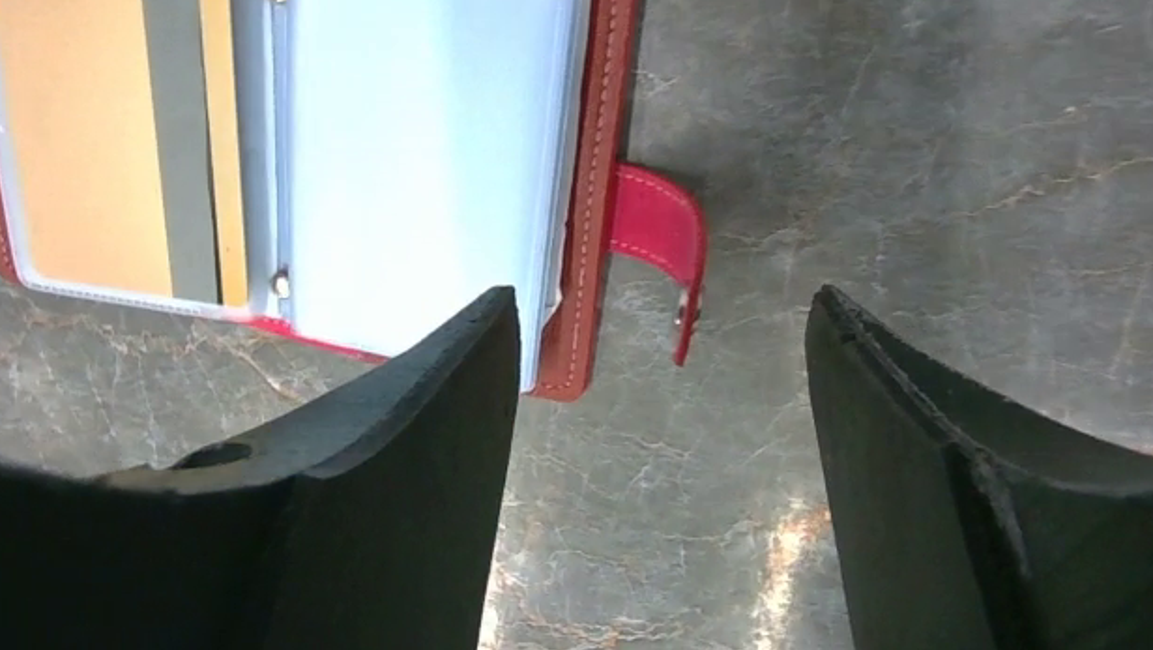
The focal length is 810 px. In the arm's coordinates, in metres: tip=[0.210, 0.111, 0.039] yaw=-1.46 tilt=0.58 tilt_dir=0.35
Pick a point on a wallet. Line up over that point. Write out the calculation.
Wallet: pixel (292, 103)
Where the gripper would land: (688, 237)
Gap right in the picture ≈ -0.087 m
Gap up in the picture ≈ 0.029 m
Picture right, in the arm's axes = (cos(yaw), sin(yaw)) = (cos(-1.46), sin(-1.46)) = (0.111, -0.994)
Picture up, in the arm's axes = (-sin(yaw), cos(yaw)) = (0.994, 0.111)
Move = gap right * picture right + gap up * picture up = -0.087 * (0.111, -0.994) + 0.029 * (0.994, 0.111) = (0.019, 0.090) m
Target = tip + move = (0.210, 0.111) + (0.019, 0.090) = (0.229, 0.201) m
Length of the move = sqrt(0.019^2 + 0.090^2) = 0.092 m
Lined up before the move (within 0.02 m)? 0.092 >= 0.02, so no
